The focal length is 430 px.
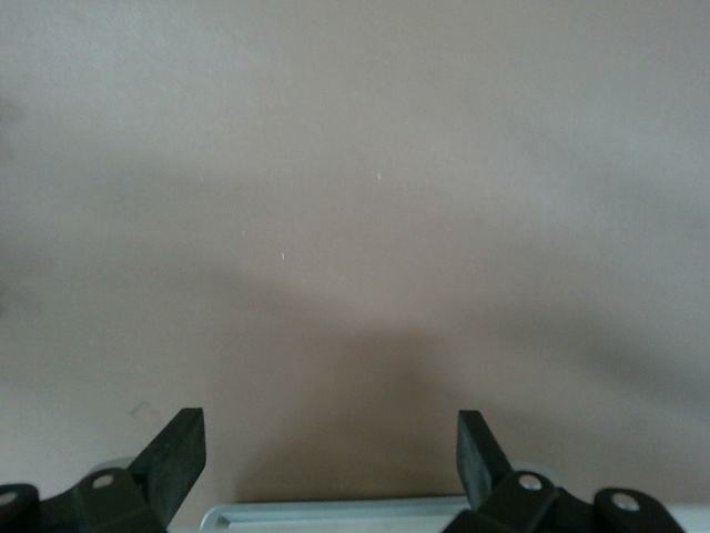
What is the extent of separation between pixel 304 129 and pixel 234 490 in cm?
30.9

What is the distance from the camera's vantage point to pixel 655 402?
13.85 inches

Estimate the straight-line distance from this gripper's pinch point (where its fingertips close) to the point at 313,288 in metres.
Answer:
0.183

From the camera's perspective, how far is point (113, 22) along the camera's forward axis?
0.306m

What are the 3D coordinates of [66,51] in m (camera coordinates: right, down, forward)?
(-0.213, -0.160, 0.310)

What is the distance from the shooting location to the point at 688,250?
1.078 feet

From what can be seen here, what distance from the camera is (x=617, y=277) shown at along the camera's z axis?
333 millimetres

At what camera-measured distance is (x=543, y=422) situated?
356 millimetres

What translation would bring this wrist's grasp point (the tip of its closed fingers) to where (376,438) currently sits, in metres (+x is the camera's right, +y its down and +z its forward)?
(0.026, 0.078, 0.197)

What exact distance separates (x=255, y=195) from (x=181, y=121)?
0.251ft

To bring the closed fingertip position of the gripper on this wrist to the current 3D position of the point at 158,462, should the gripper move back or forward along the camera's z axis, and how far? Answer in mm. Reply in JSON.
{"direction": "back", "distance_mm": 48}

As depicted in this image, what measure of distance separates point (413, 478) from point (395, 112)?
299mm

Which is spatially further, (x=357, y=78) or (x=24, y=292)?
(x=24, y=292)

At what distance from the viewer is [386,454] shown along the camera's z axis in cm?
36.4

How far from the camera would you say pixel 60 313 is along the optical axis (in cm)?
34.7

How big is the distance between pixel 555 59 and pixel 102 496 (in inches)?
13.88

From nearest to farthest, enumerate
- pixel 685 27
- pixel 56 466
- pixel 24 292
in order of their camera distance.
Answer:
pixel 685 27 < pixel 24 292 < pixel 56 466

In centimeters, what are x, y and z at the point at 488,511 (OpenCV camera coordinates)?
(2.8, 5.1, 9.1)

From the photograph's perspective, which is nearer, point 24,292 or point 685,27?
point 685,27

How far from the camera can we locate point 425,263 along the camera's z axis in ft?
1.095

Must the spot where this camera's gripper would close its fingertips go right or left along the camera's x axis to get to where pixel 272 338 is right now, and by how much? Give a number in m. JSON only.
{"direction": "left", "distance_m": 0.059}

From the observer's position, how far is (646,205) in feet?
1.059

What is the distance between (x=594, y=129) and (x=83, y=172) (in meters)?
0.384

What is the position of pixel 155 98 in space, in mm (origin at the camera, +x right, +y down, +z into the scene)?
(-149, -128, 315)

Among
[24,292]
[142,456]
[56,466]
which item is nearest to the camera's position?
[142,456]

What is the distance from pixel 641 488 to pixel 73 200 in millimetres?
524

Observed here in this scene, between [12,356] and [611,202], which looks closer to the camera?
[611,202]
